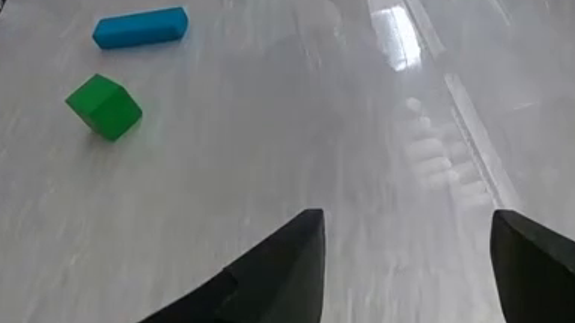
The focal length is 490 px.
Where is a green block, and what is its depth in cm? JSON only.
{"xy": [99, 100], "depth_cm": 32.3}
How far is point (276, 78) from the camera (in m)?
0.35
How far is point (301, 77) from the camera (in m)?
0.35
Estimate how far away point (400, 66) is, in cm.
33.8
